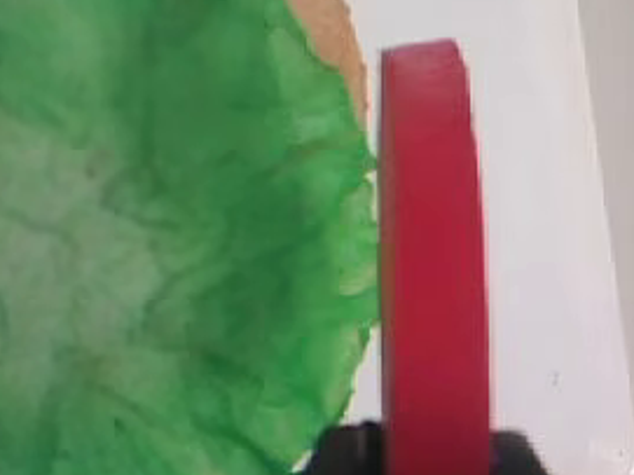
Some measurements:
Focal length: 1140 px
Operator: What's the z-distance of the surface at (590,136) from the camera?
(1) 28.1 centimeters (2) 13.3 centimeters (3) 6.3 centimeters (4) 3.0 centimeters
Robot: (1) 28.1 centimeters
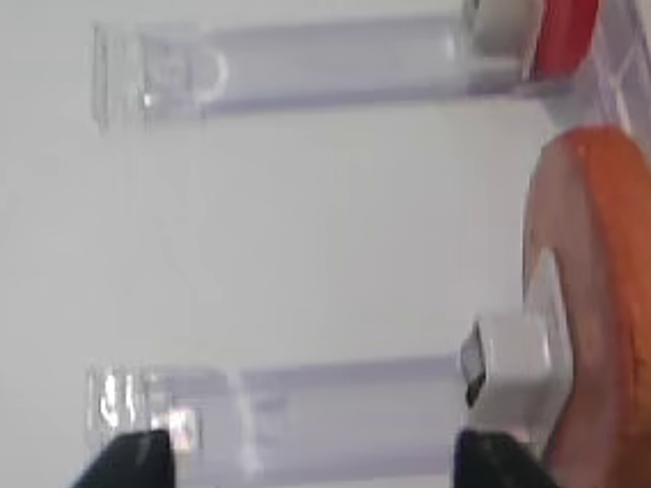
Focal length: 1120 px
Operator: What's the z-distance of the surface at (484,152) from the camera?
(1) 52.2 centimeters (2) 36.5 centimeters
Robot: (2) 36.5 centimeters
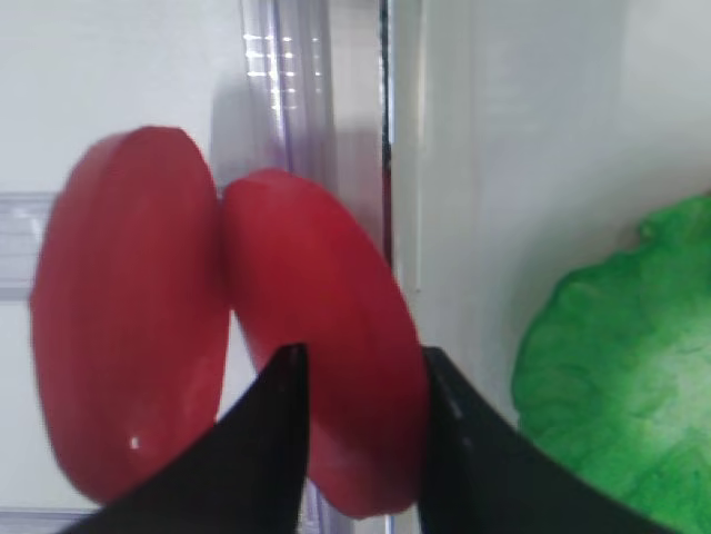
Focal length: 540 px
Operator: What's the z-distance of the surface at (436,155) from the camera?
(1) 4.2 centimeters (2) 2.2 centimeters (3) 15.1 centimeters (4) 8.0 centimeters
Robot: (3) 15.1 centimeters
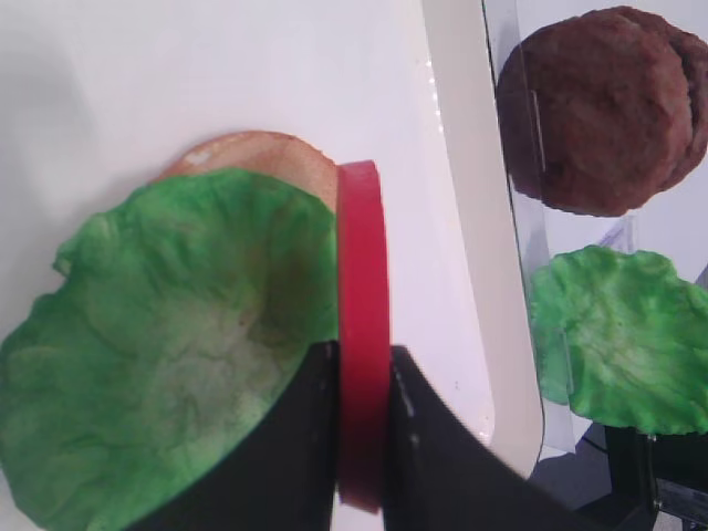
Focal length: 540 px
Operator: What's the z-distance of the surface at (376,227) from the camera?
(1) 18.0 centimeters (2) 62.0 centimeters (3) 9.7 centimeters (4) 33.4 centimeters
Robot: (3) 9.7 centimeters
